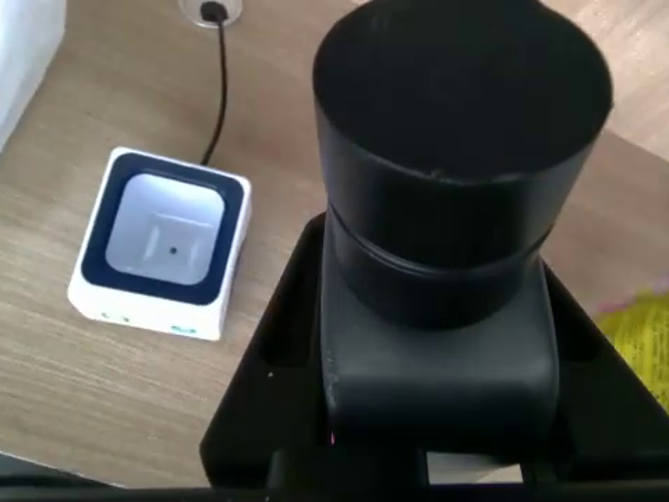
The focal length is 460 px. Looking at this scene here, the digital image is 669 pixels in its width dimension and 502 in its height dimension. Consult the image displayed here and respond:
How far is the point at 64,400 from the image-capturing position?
0.33 m

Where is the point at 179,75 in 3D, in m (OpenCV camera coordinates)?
(-0.137, -0.156, 0.414)

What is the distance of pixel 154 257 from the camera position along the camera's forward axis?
0.994 ft

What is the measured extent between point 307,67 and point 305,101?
38 millimetres

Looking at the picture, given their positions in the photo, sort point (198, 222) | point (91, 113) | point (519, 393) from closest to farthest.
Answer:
1. point (519, 393)
2. point (198, 222)
3. point (91, 113)

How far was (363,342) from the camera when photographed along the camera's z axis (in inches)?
2.73

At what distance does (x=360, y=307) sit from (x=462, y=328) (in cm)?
1.6

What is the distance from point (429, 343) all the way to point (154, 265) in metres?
0.27

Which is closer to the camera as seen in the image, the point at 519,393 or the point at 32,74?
the point at 519,393

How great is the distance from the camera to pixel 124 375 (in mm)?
336

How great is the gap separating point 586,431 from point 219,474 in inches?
2.18

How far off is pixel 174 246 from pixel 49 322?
0.12 metres

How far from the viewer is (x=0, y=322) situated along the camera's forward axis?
0.33m

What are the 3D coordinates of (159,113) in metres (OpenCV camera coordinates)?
(-0.149, -0.118, 0.400)

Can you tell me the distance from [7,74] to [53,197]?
3.55 inches

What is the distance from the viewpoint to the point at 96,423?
0.33 m

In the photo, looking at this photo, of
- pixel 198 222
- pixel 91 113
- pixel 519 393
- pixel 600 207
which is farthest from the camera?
pixel 600 207

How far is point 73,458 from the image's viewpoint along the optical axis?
12.45 inches

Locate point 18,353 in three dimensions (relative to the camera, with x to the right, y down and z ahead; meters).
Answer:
(-0.217, 0.071, 0.328)

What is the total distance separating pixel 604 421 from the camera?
67 millimetres

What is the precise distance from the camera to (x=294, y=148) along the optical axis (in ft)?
1.38

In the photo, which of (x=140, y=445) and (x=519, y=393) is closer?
(x=519, y=393)
